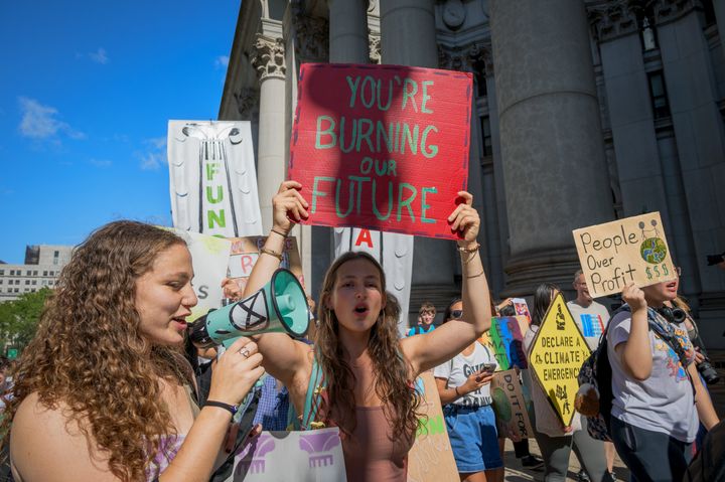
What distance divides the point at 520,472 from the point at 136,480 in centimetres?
601

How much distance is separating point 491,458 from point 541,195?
3190 mm

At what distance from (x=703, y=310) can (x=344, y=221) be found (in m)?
15.7

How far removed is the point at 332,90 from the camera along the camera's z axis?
9.86 ft

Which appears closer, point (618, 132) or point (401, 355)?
point (401, 355)

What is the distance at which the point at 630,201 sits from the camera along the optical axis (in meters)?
17.1

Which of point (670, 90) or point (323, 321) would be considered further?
point (670, 90)

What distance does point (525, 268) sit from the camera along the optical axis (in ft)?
19.6

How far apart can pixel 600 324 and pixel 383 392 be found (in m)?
3.91

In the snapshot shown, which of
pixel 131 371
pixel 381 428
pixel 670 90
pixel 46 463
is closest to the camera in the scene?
pixel 46 463

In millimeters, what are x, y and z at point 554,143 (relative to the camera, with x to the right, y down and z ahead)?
(2332, -1188, 5844)

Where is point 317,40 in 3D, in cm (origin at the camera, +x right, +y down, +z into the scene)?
(-160, -717, 1720)

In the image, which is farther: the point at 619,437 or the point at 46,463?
the point at 619,437

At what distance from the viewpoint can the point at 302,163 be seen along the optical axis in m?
2.87

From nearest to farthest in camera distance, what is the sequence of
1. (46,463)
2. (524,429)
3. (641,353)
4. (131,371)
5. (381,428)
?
(46,463)
(131,371)
(381,428)
(641,353)
(524,429)

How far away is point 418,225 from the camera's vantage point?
2.77 meters

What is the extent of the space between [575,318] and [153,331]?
473 centimetres

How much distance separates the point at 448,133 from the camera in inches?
117

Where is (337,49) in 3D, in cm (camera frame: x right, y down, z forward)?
(-64, -500, 1256)

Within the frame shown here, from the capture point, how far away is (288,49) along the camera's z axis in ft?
57.2

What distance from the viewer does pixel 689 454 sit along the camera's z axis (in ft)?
9.25

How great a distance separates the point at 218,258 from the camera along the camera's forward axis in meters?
4.78

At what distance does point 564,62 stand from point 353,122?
418cm
